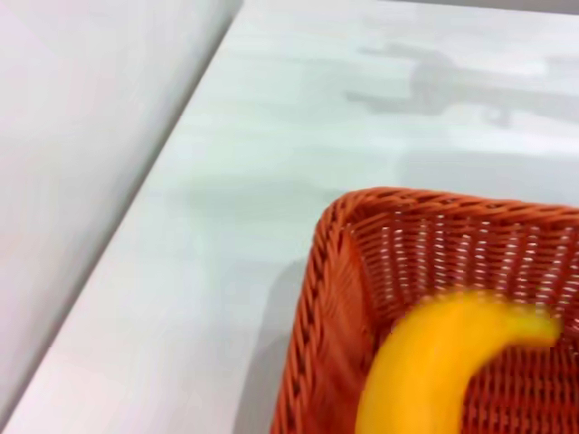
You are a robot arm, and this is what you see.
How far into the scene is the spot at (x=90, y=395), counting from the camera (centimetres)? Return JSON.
{"result_cm": 34}

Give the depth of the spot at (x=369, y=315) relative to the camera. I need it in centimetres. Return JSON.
{"result_cm": 34}

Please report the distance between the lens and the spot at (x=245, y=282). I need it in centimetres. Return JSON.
{"result_cm": 38}

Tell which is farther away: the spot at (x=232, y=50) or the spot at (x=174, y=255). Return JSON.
{"result": "spot at (x=232, y=50)"}

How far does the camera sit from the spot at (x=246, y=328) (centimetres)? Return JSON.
{"result_cm": 36}

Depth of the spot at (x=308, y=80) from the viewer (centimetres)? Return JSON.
{"result_cm": 51}

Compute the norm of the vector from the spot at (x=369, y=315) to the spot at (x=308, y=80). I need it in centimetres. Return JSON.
{"result_cm": 26}

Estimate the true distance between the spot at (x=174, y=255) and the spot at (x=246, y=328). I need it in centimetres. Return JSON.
{"result_cm": 8}

